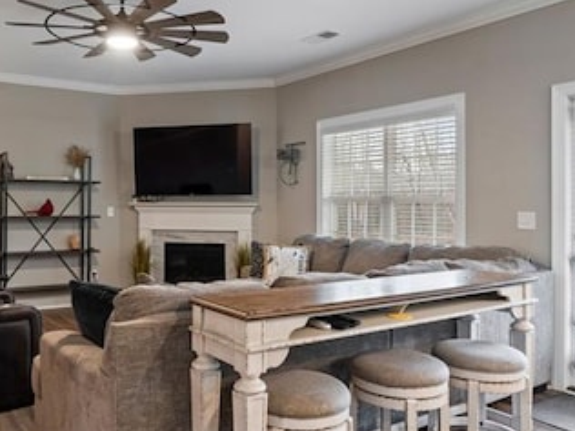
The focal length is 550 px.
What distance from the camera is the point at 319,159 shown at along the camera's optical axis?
607 centimetres

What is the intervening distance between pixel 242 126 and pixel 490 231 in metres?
3.01

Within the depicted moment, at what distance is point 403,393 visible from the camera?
2.31m

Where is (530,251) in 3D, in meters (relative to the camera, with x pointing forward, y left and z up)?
(4.19, -1.70, -0.25)

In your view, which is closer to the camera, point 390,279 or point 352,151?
point 390,279

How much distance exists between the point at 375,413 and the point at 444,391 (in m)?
0.69

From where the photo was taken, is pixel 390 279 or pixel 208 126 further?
pixel 208 126

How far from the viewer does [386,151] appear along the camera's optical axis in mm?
5412

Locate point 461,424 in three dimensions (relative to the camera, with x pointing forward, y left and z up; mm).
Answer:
(3079, -892, -1096)

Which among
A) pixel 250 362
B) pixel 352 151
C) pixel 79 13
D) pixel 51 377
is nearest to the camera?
pixel 250 362

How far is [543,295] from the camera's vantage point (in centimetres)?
393

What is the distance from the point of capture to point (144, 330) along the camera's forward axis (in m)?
2.09

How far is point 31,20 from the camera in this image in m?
4.20

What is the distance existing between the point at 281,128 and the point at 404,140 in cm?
179

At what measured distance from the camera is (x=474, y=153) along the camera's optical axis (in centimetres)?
460

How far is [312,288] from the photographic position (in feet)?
7.77

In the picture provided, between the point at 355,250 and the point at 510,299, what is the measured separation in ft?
7.68

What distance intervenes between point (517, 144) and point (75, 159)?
458cm

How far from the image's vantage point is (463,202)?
4.69 meters

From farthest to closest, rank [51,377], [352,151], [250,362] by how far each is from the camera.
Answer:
[352,151]
[51,377]
[250,362]

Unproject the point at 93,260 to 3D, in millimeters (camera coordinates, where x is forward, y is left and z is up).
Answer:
(6436, 2353, -547)

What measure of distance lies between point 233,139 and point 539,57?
10.7 feet

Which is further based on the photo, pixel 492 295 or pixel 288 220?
pixel 288 220
